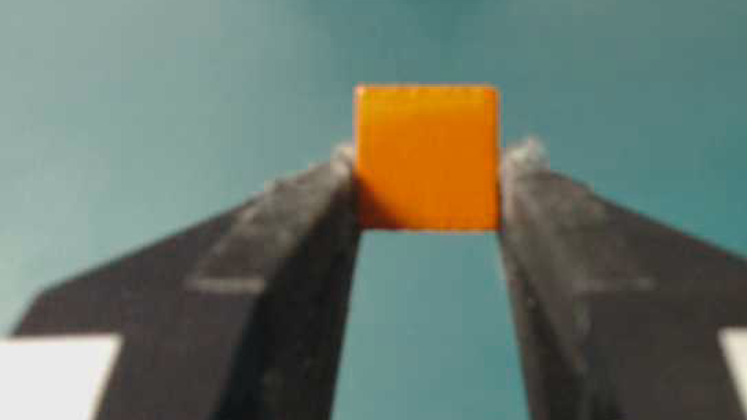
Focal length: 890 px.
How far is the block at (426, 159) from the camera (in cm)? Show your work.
True size ≈ 2.3 cm
Opposite edges: (355, 159), (500, 159)
Apparent size = 500 − 355 = 145 px
Distance = focal length × true size / apparent size = 890 × 2.3 / 145 = 14.1 cm
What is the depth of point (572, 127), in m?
0.295
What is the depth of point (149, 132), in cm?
29.6
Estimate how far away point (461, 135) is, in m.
0.143
